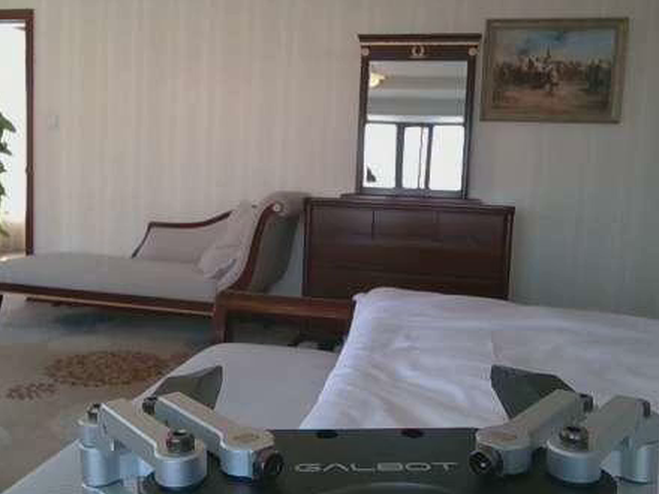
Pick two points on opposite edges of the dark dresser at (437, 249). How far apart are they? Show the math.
True size ~ 112.6 cm
Edge pixels: (304, 245), (509, 252)
Size in the image = sqrt((509 - 304)**2 + (252 - 245)**2) = 205 px
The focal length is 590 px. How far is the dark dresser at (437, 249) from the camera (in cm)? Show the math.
Depth = focal length * true size / size in the image = 590 * 112.6 / 205 = 324.1 cm
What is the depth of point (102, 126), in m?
4.032
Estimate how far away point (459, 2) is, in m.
3.540
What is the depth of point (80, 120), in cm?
405.8
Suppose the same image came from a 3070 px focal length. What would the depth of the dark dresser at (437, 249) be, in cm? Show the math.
Depth = focal length * true size / size in the image = 3070 * 112.6 / 205 = 1686.3 cm
